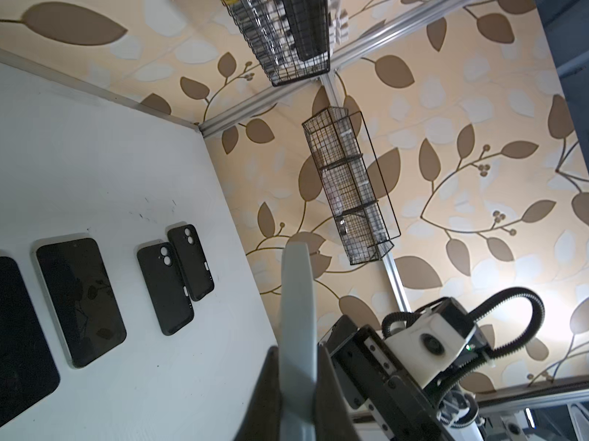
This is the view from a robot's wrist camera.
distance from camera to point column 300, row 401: 0.071 metres.
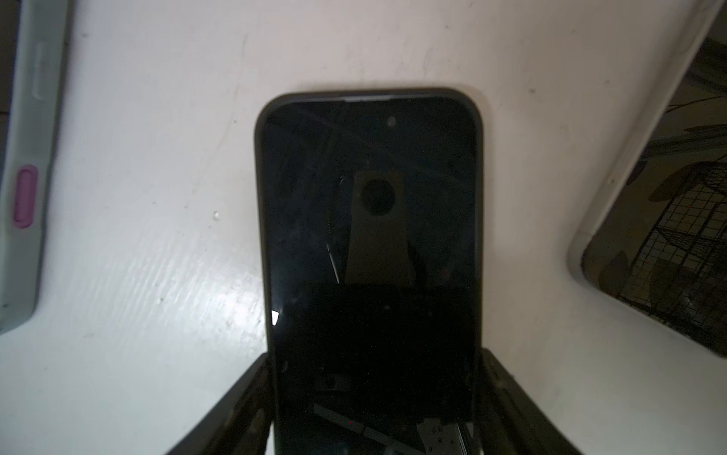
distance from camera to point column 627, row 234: 0.089 metres.
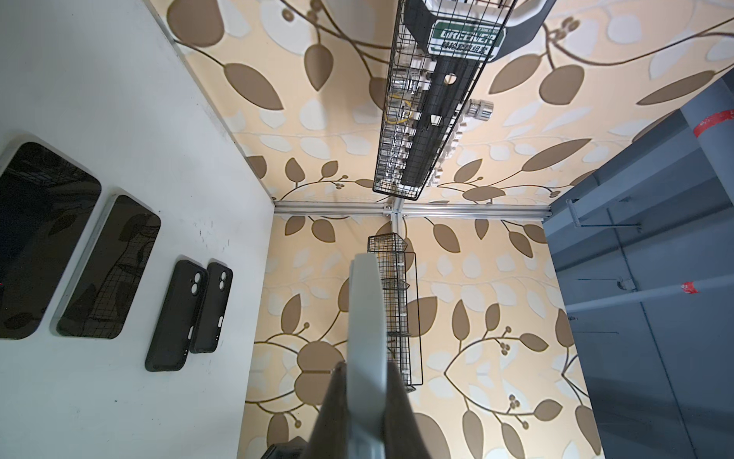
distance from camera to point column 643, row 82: 0.480 metres.
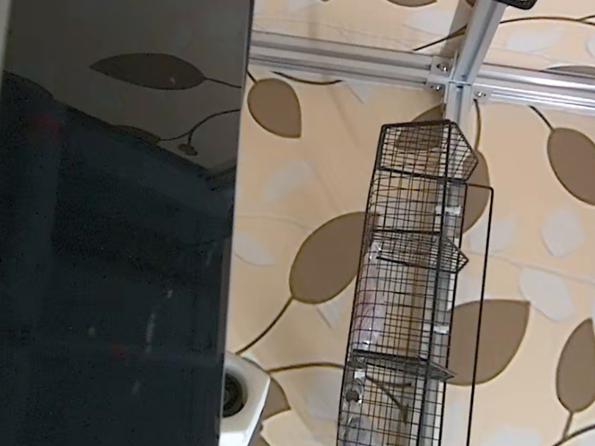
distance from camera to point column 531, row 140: 0.781 metres.
